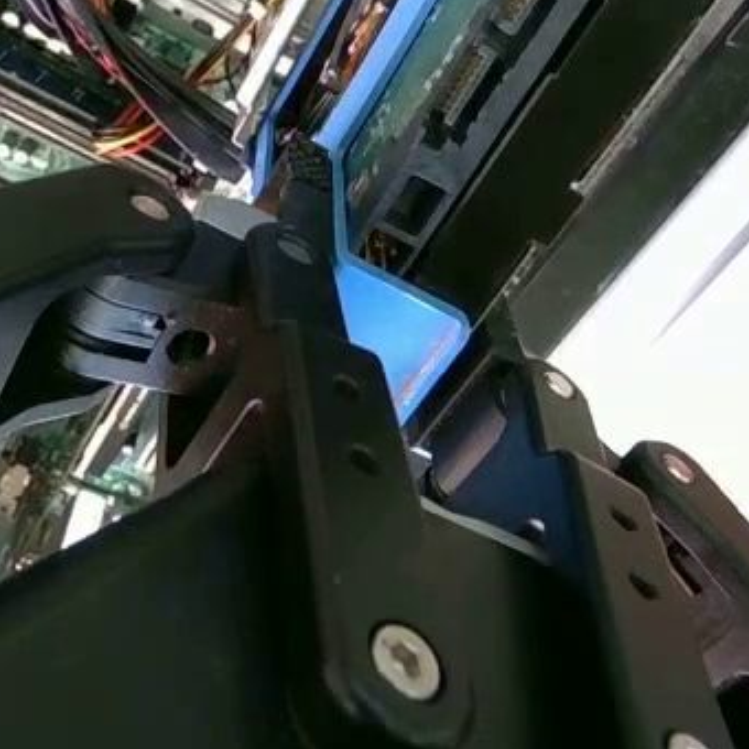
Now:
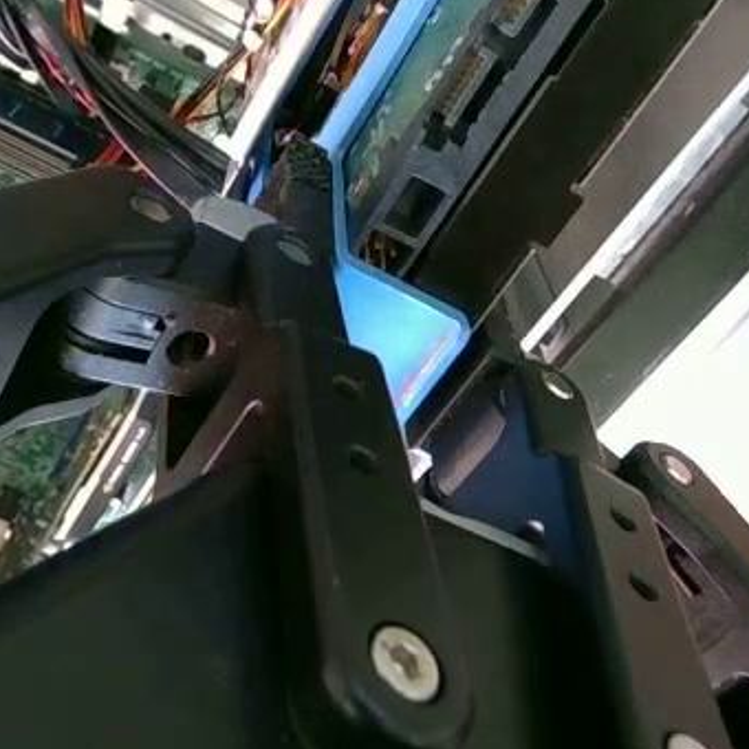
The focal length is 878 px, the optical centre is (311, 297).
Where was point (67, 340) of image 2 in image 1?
on the gripper
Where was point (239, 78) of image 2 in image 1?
[243, 48]
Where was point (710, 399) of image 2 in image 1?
[682, 354]
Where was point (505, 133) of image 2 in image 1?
moved
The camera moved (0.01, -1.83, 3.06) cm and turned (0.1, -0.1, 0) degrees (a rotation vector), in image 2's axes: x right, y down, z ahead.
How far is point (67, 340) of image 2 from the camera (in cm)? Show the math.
Match in image 1: it moves with the camera, so can't triangulate
Depth by eye ≈ 10.3 cm
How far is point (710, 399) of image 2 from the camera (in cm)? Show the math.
Match in image 1: (682, 354)
Lens distortion: small
Without the rotation = (682, 354) rotated by (-0.1, 0.1, 0) degrees = (684, 356)
Disparity in y = 356 - 399 = -43 px
Pixels from centre = 356 - 297 = 59 px
Depth = (focal length * move down - pixels from centre * move ahead) / disparity = (878 * (-1.83) - 59 * 3.06) / (-43) = (-1606.74 - 180.54) / (-43) = -1787.28 / (-43) = 41.6 cm
